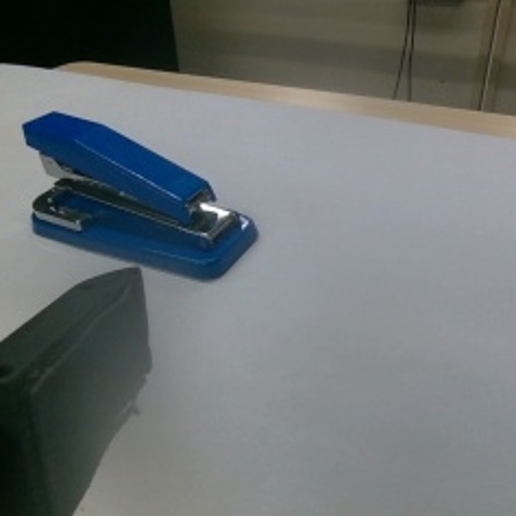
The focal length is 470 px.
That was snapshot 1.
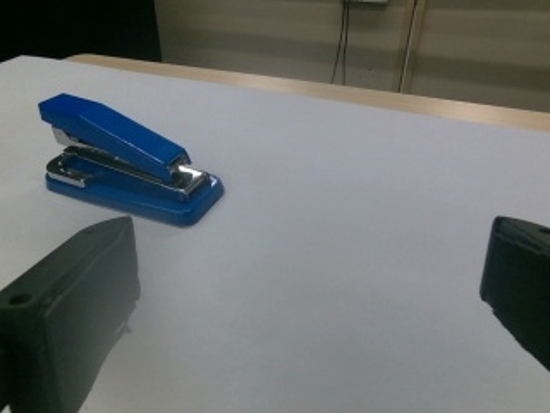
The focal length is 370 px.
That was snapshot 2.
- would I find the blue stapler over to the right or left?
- left
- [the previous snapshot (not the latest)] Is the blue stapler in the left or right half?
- left
